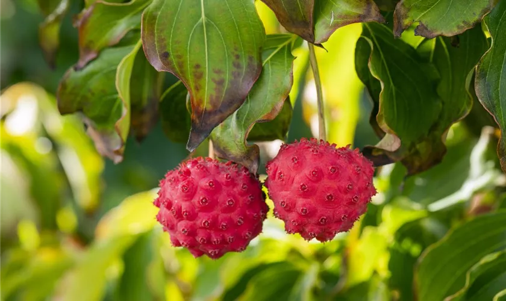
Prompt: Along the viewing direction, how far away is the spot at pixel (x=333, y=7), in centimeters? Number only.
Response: 17.2

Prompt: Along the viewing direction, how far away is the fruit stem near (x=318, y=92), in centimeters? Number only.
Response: 18.9

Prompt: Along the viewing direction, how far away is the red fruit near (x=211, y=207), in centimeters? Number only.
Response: 18.9

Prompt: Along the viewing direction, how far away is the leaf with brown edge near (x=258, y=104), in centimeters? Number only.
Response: 17.7

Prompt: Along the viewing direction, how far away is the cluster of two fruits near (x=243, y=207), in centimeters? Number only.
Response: 18.8

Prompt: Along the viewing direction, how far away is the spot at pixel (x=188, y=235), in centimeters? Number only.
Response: 18.9

